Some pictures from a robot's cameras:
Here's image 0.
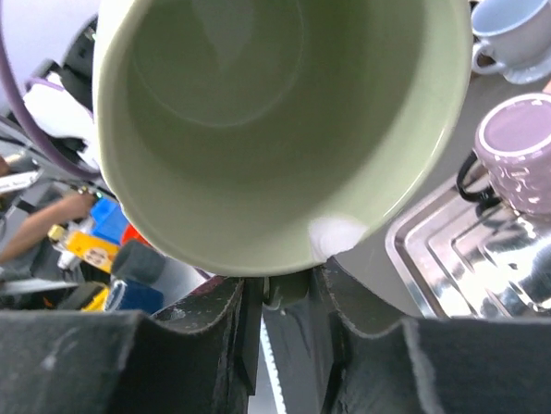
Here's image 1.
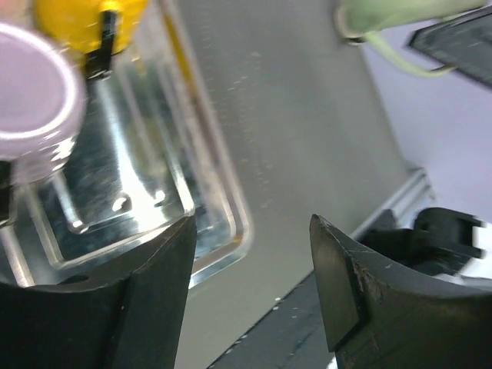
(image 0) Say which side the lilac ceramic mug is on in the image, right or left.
Right
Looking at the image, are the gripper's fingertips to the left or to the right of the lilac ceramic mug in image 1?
Right
